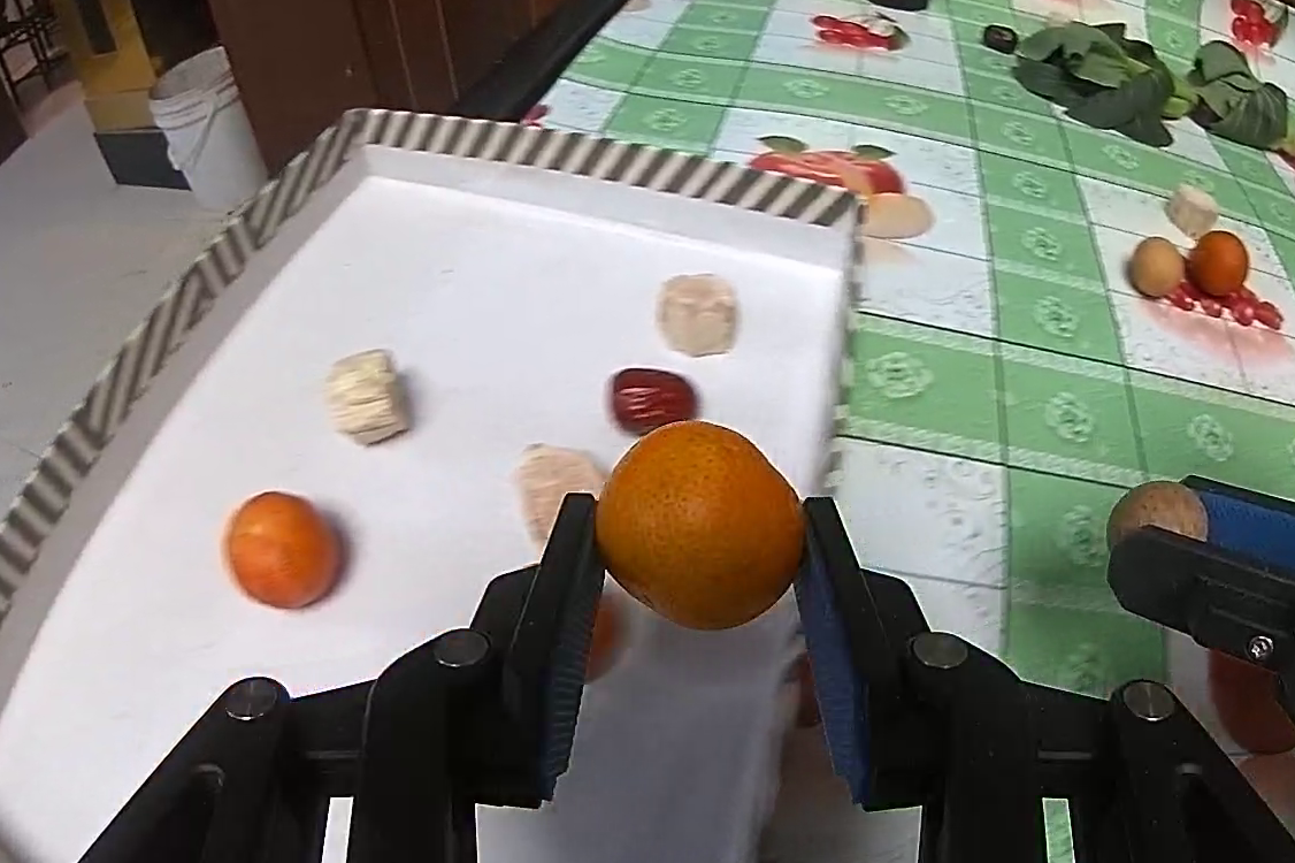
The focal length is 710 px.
### Hey, how wide's the orange at pixel (700,531)?
(a) 2.3 cm
(b) 3.4 cm
(b) 3.4 cm

### Of the red date at pixel (643,395) and the orange at pixel (700,531), which lies nearer to the camera?
(a) the orange
(b) the red date
(a) the orange

### Give me the range from the camera to the white tray.
(a) 27.1 cm
(b) 14.2 cm
(a) 27.1 cm

